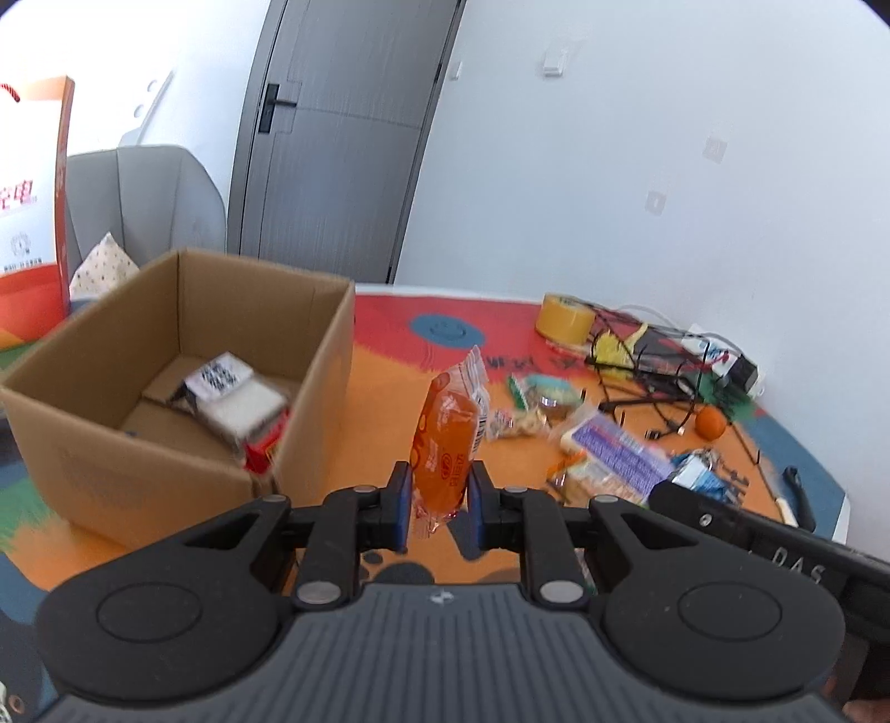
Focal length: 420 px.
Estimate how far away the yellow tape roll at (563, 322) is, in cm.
59.4
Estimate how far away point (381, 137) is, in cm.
167.2
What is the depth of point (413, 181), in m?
1.867
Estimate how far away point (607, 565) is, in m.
0.078
